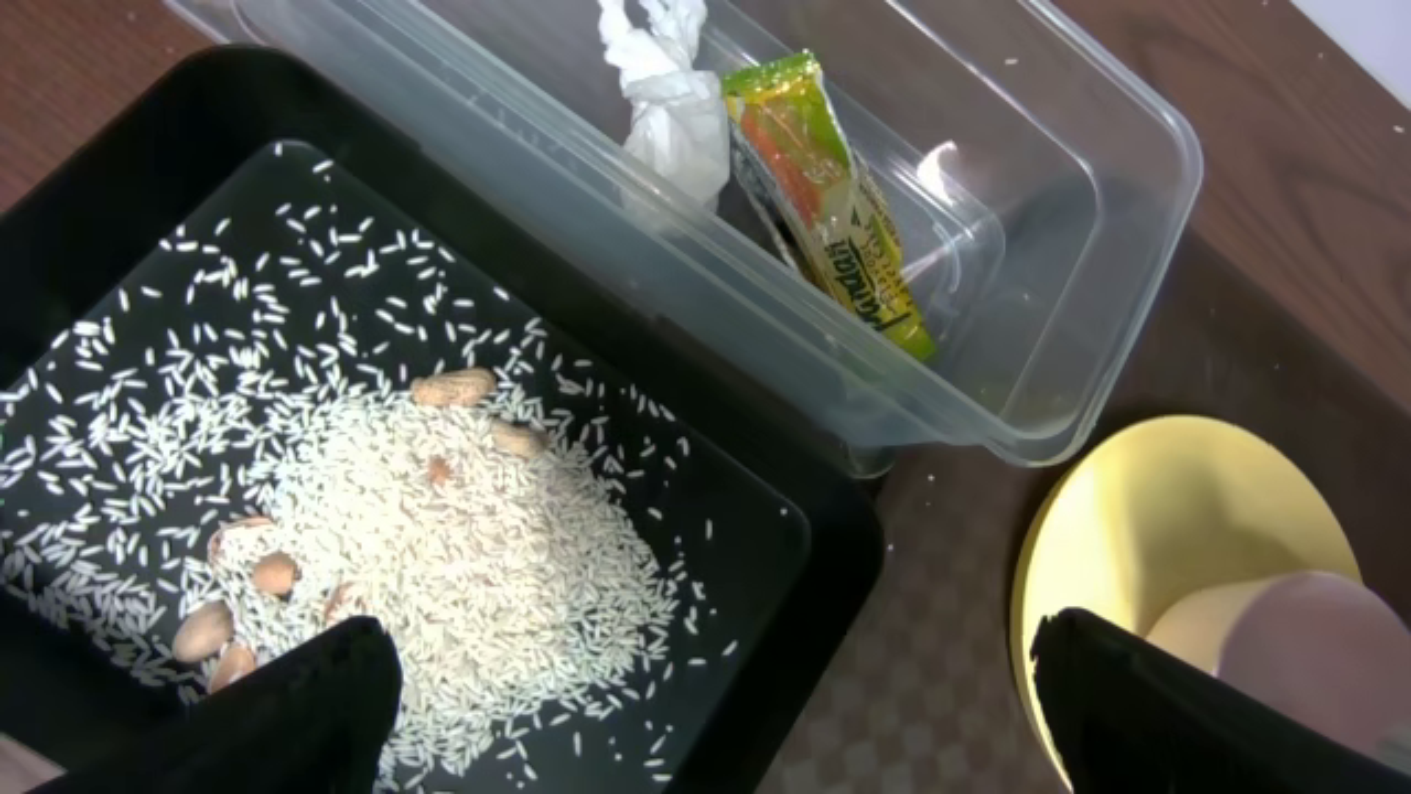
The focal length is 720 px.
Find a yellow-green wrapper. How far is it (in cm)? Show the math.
Pixel: (827, 201)
Endpoints: (790, 235), (879, 192)
Span in pixels = √((879 - 790)² + (235 - 192)²) = 99 px
Real span ≈ 4.0 cm
Distance from the camera = focal length × real span / span in pixels = 720 × 4.0 / 99 = 29.1 cm
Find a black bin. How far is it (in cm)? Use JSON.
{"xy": [133, 133], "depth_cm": 20.9}
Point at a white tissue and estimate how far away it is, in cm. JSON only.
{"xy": [664, 100], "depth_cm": 25.3}
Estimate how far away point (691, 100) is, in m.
0.25
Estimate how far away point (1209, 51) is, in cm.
39.1
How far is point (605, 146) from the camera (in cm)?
17.6
